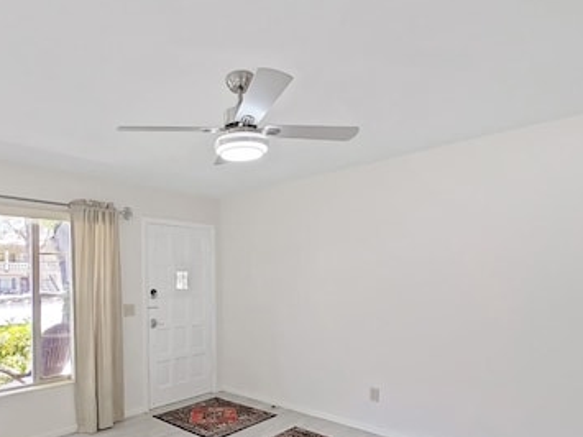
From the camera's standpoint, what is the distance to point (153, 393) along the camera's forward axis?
4.12 m

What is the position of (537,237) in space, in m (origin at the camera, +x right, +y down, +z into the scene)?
(1.65, 0.17, 3.27)

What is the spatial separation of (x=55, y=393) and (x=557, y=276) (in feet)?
13.2

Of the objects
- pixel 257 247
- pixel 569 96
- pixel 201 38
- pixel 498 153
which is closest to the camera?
pixel 201 38

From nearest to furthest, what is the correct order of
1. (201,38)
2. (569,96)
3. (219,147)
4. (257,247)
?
(201,38) → (219,147) → (569,96) → (257,247)

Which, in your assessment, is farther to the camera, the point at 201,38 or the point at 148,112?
the point at 148,112

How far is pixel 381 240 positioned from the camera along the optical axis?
3.96m

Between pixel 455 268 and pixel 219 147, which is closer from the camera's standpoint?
pixel 219 147

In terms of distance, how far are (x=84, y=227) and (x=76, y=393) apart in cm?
154

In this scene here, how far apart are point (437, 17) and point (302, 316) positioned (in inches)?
120

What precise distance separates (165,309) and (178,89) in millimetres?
2845

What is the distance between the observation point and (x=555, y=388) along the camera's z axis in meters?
3.07

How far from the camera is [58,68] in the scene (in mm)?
1998

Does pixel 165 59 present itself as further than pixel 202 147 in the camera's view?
No

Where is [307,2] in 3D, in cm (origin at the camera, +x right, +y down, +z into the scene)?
(3, -80, 175)

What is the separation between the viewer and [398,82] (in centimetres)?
250

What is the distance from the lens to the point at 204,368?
478cm

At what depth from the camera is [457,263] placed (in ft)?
11.7

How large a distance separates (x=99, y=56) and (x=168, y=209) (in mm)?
2744

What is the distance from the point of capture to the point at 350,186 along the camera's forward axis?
4208mm

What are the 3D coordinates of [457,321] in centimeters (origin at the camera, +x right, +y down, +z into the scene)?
(126, 84, 350)

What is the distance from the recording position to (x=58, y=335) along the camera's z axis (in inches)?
137

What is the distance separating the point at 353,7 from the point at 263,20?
0.35 m
